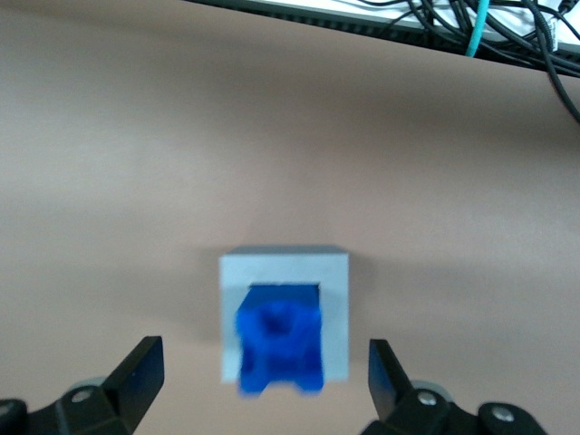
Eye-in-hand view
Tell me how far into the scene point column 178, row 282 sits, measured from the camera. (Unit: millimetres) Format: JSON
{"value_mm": 332}
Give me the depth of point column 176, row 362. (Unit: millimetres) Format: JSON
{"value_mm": 333}
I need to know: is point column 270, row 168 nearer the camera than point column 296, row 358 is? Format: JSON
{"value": false}
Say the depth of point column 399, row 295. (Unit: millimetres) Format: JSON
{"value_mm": 332}
